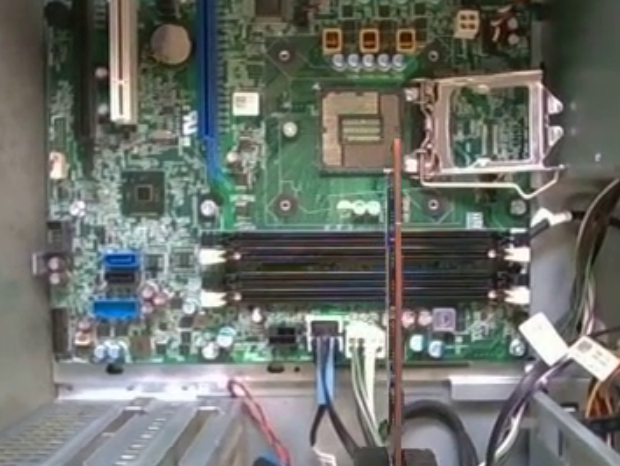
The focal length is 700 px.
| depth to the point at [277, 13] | 14 in |
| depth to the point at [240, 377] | 14 in |
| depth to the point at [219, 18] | 14 in |
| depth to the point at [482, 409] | 14 in |
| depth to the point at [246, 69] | 14 in |
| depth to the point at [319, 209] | 14 in |
